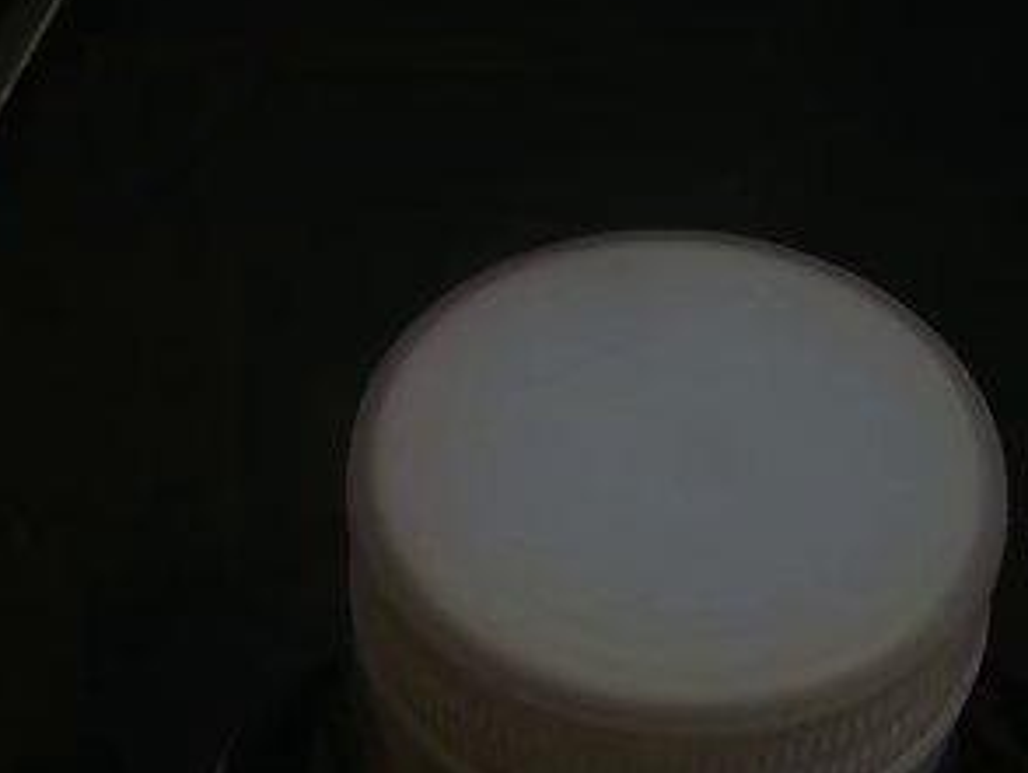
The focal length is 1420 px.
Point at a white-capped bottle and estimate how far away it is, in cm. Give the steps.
Pixel: (669, 596)
Edge pixels: (370, 745), (943, 749)
Size in pixels = √((943 − 370)² + (749 − 745)²) = 573 px
Actual size ≈ 3.0 cm
Distance = focal length × actual size / size in pixels = 1420 × 3.0 / 573 = 7.4 cm
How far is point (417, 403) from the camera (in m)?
0.08
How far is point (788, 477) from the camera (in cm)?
7.3
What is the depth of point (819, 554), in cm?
7.0
